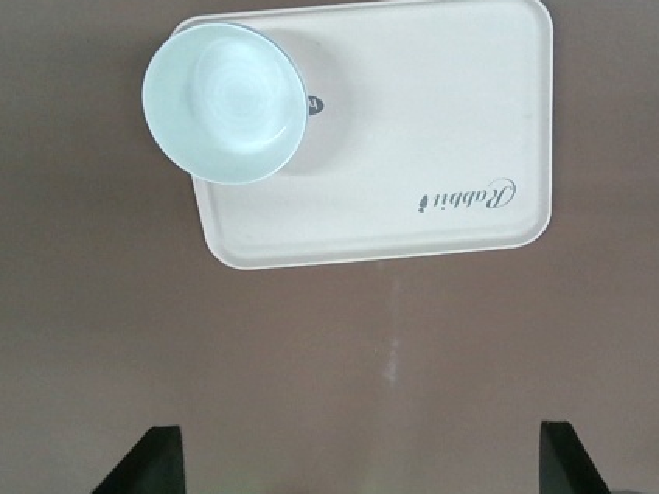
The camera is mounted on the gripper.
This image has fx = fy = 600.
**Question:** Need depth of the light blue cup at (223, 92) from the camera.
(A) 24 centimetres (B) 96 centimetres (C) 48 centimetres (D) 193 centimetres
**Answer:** C

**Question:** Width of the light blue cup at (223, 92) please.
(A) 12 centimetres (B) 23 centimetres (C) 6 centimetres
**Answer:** A

